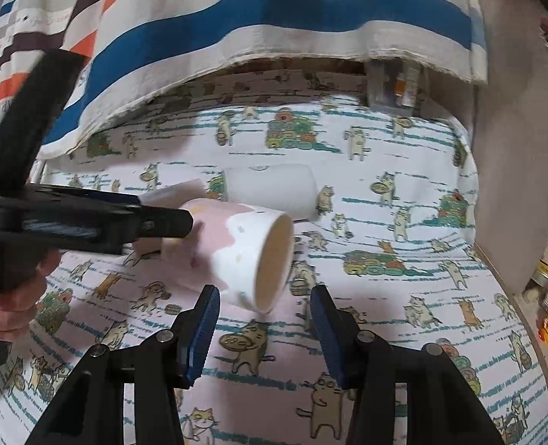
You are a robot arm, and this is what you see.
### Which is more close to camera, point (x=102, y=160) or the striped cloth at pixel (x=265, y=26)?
the striped cloth at pixel (x=265, y=26)

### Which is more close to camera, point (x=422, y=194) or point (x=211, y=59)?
point (x=211, y=59)

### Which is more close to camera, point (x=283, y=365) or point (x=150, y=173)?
point (x=283, y=365)

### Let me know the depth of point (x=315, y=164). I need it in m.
around 0.340 m

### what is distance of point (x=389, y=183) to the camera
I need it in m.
around 0.321 m

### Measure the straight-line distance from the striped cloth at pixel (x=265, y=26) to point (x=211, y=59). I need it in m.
around 0.094 m

